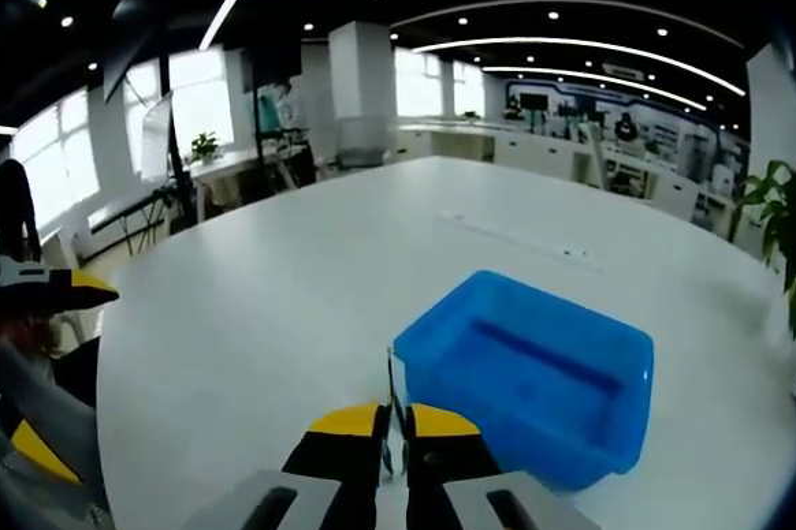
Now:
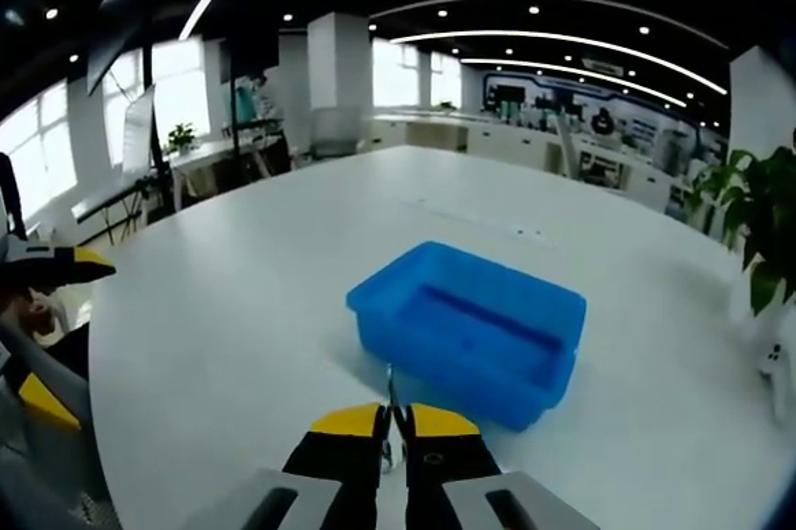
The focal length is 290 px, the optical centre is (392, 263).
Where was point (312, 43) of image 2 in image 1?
[334, 52]
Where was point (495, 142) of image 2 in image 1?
[522, 152]
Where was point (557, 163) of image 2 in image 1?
[584, 172]
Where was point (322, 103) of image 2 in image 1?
[346, 112]
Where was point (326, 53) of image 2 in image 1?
[348, 63]
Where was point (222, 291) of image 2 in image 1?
[243, 320]
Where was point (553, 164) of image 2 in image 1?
[579, 174]
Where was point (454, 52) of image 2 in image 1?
[476, 61]
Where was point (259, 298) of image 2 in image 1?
[285, 330]
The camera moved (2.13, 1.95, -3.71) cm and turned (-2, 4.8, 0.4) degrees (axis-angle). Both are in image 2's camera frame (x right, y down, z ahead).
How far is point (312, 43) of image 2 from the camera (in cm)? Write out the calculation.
Match in image 1: (334, 52)
Lens distortion: too large to triangulate
Depth by eye ~ 305.1 cm
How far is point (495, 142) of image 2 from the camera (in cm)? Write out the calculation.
Match in image 1: (522, 152)
Lens distortion: too large to triangulate
Depth by eye ~ 236.0 cm
